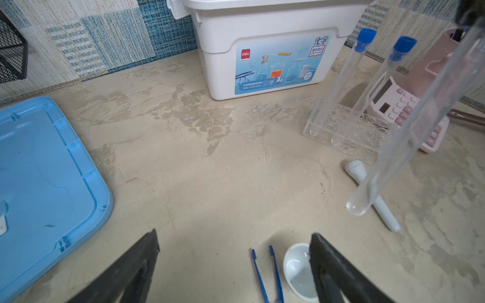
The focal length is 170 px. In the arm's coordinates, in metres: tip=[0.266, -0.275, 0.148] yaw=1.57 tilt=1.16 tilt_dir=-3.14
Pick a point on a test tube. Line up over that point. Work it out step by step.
Test tube: pixel (405, 44)
Where the gripper would land: (230, 272)
Gap right in the image: about 0.182 m
Gap up in the image: about 0.167 m
Image right, in the arm's axes = (cos(yaw), sin(yaw)) = (cos(1.57), sin(1.57)) = (0.001, 1.000)
Image up, in the arm's axes = (-sin(yaw), cos(yaw)) = (-1.000, 0.001)
Move = gap right * image right + gap up * image up = 0.182 * (0.001, 1.000) + 0.167 * (-1.000, 0.001) = (-0.167, 0.182) m
Target = tip + move = (0.266, -0.275) + (-0.167, 0.182) = (0.099, -0.093) m
Length of the move = sqrt((-0.167)^2 + 0.182^2) = 0.247 m
Already lined up (within 0.02 m)? 0.247 >= 0.02, so no
